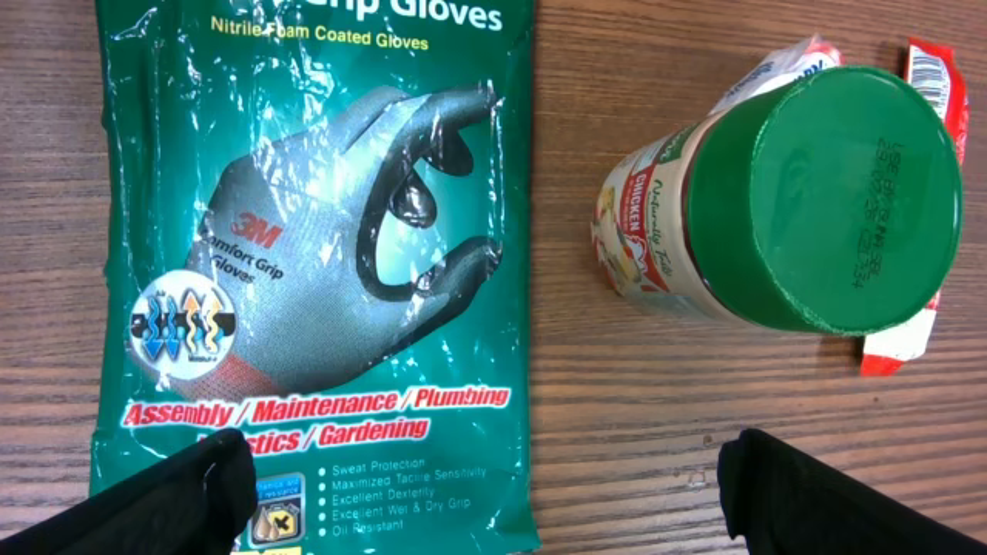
Query: On which side, left or right, of the fingers is the green glove pack seen at (x=316, y=121)?
Result: Left
Query: Which direction along the image's vertical axis must the gripper shift to point at the green glove pack seen at (x=316, y=121)?
Result: Up
Query: Shift the hand to face the jar seen at (x=779, y=216): how much over and up or down? Roughly is fine.
Result: Right 3 inches, then up 1 inch
Query: Would the jar seen at (x=779, y=216) remain out ahead of the end effector after it moves 2.4 inches forward?
Result: No
